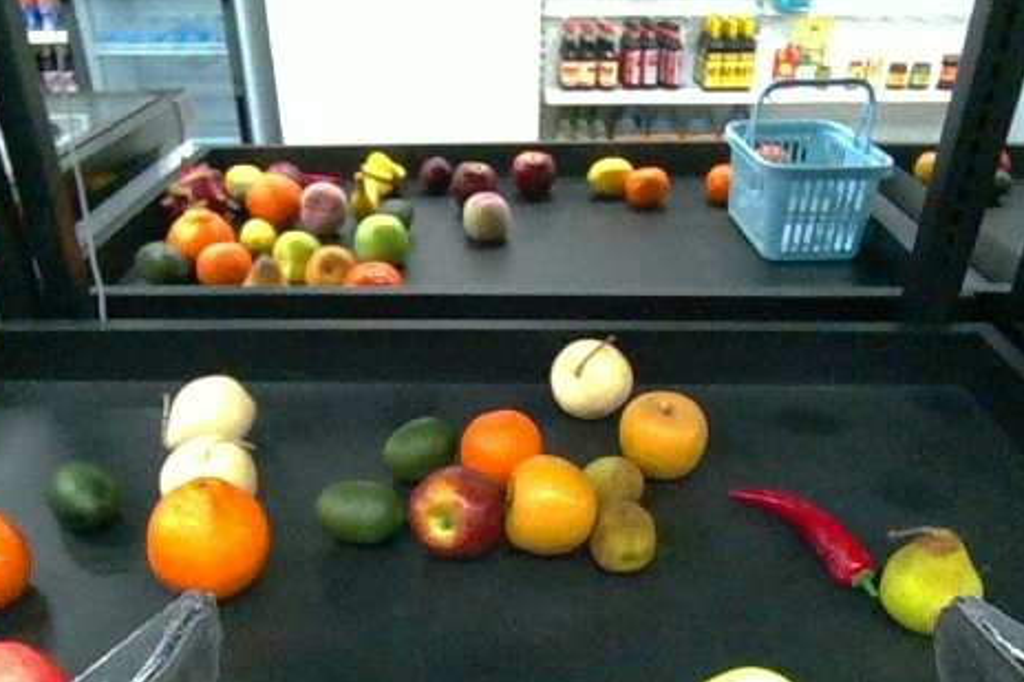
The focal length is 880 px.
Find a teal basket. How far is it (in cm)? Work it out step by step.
Pixel: (800, 208)
Edges: (734, 172), (893, 167)
Size in the image = √((893 − 734)² + (172 − 167)²) = 159 px
Real size ≈ 24.8 cm
Depth = focal length × real size / size in the image = 880 × 24.8 / 159 = 137.3 cm
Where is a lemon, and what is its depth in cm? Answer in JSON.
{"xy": [610, 175], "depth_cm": 168.4}
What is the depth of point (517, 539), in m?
0.743
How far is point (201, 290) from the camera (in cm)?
109.0
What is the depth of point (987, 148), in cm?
94.9
